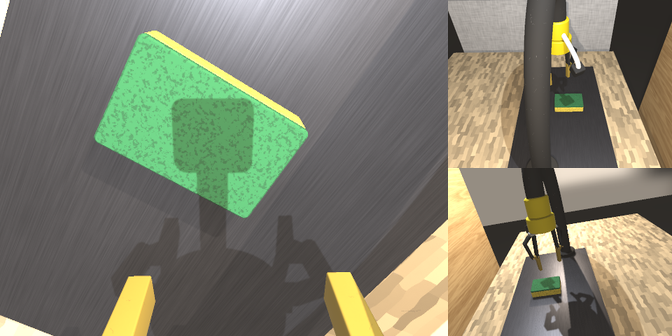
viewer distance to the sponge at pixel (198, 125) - 18.4 cm
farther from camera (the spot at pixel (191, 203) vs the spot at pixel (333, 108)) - The spot at pixel (191, 203)
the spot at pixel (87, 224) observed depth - 25.1 cm
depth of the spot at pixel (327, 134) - 21.4 cm
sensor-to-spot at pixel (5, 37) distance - 19.6 cm
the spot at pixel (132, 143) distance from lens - 19.0 cm
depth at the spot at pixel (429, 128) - 21.0 cm
